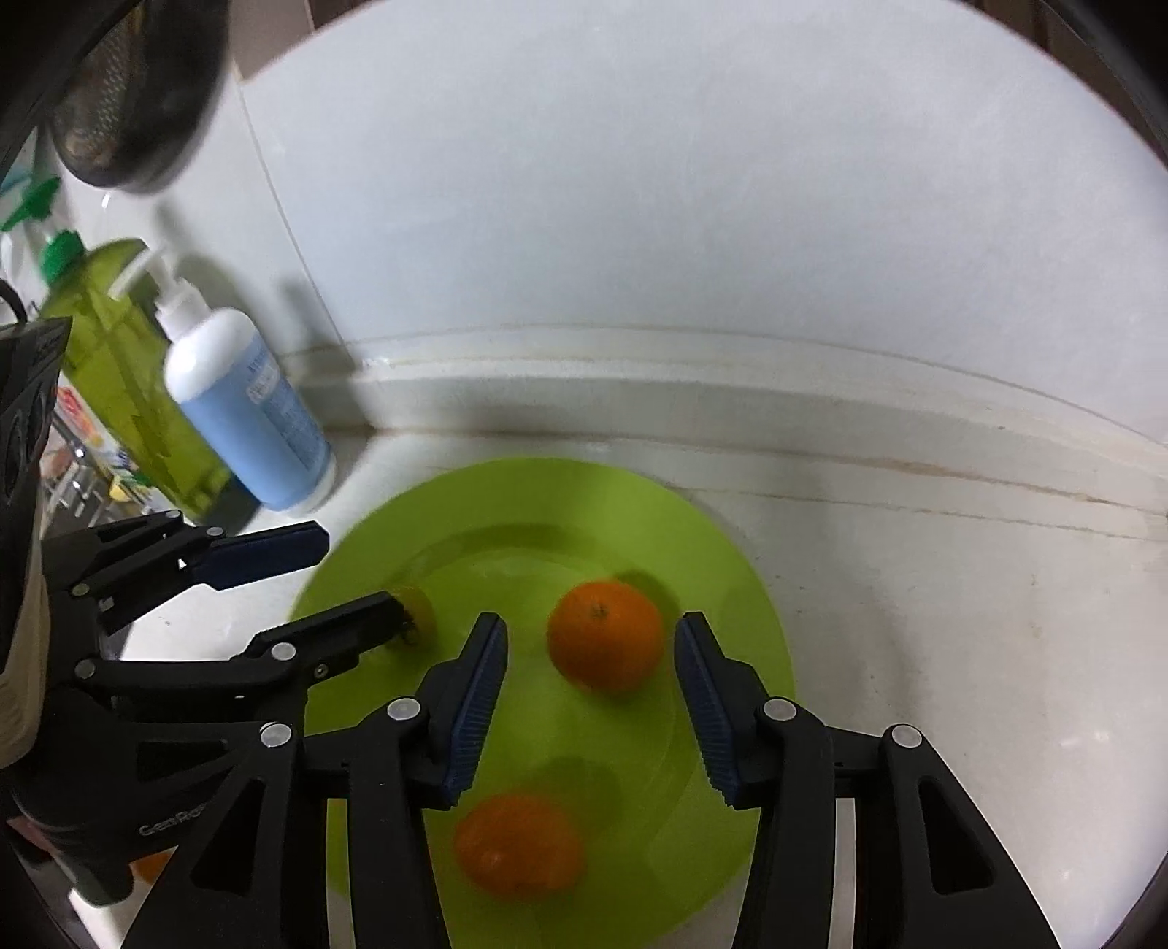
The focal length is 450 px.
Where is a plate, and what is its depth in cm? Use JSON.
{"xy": [729, 585], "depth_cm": 16.7}
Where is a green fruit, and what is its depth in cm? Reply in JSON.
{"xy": [421, 614], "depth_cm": 16.9}
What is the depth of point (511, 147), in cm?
13.7
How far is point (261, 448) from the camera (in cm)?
19.3
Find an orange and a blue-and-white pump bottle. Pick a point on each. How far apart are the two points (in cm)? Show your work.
Orange: at (606, 635), depth ≈ 14.3 cm
Blue-and-white pump bottle: at (247, 415), depth ≈ 17.7 cm
Difference in the image plane ≈ 19.9 cm
Depth difference = 17.7 - 14.3 = 3.4 cm
Total distance = √(difference in the image plane² + depth difference²) = √(19.9² + 3.4²) = 20.2 cm
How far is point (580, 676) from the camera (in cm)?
14.3
